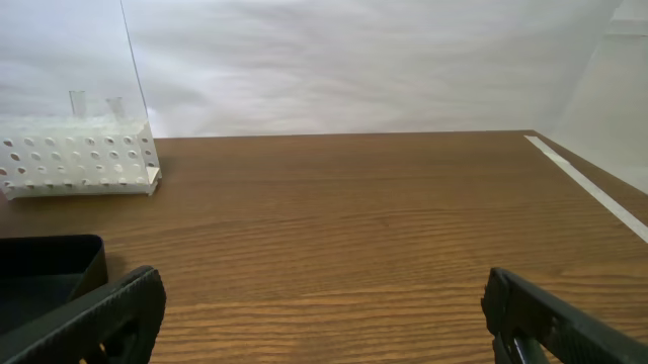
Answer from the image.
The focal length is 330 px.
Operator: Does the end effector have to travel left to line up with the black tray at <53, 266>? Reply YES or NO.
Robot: YES
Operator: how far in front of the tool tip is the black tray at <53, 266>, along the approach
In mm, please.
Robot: 132 millimeters
